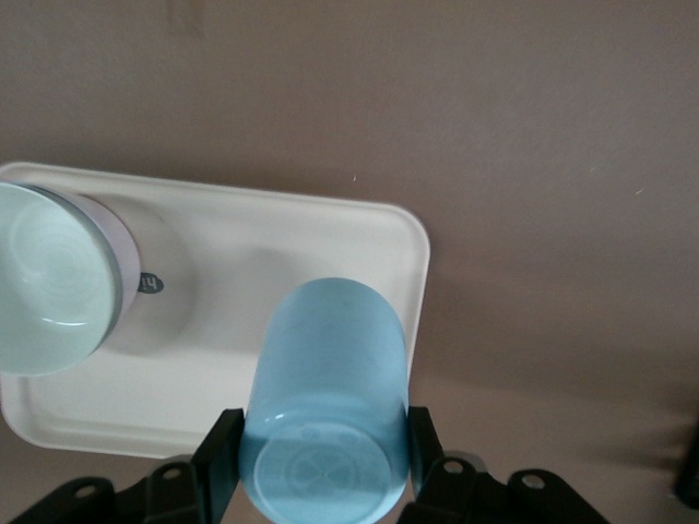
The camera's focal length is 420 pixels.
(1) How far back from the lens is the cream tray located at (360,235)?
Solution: 0.297 m
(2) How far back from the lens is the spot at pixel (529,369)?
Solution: 0.328 m
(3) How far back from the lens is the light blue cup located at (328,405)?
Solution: 0.130 m
